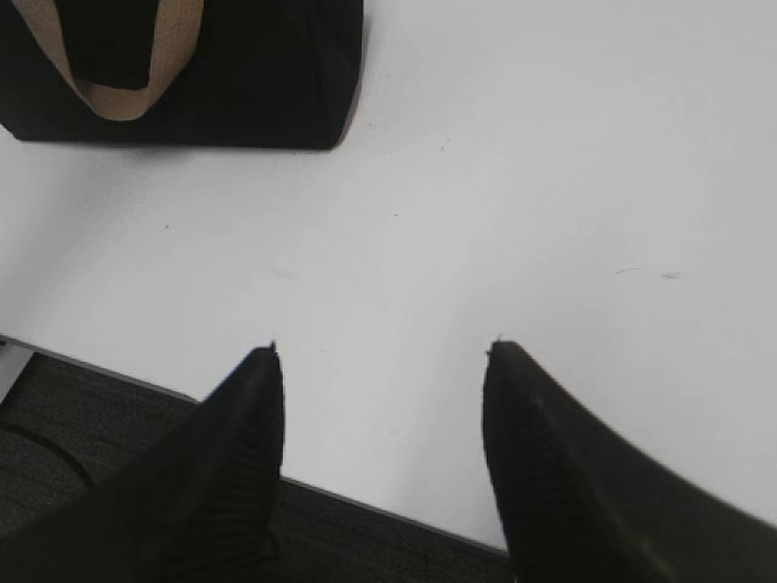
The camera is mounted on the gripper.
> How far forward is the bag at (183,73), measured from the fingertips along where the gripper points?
It's 28.7 centimeters.
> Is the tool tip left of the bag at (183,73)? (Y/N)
N
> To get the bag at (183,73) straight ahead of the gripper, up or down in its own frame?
It's up.
